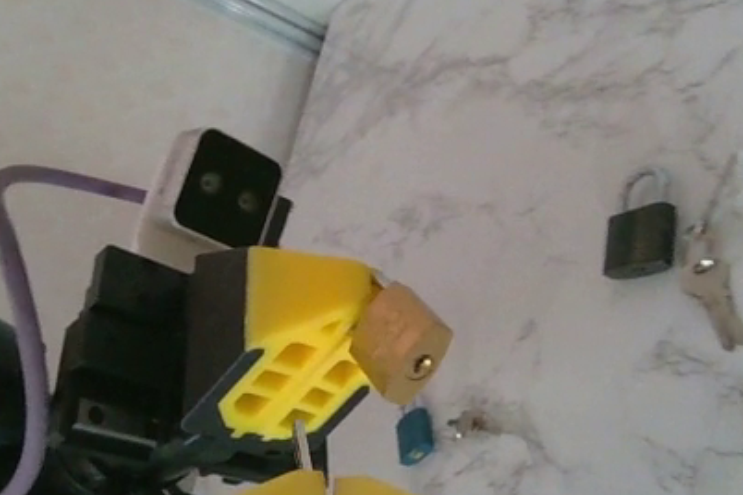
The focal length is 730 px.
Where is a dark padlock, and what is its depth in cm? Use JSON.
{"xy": [642, 235], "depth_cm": 30.7}
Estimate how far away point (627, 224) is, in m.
0.317
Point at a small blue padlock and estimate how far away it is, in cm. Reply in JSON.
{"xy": [416, 429], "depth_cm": 41.1}
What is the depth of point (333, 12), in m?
0.893
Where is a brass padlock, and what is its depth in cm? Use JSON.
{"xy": [400, 337], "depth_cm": 19.0}
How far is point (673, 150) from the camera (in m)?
0.325
